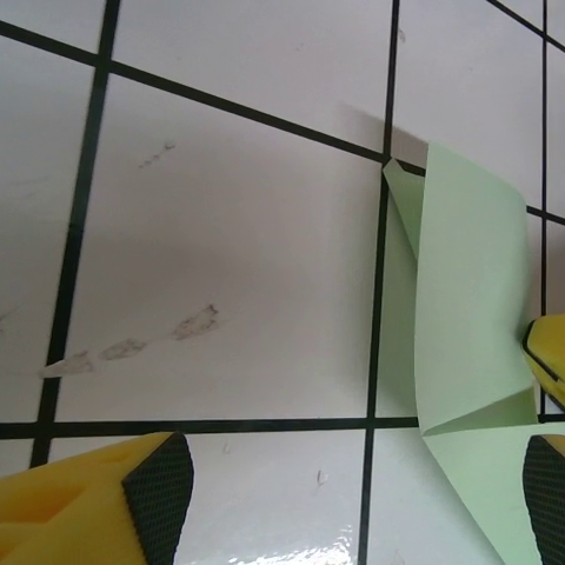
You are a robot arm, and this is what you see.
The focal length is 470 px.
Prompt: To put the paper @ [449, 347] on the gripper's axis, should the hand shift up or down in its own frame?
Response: down

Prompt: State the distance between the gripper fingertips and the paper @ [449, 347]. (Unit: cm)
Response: 8.6 centimeters

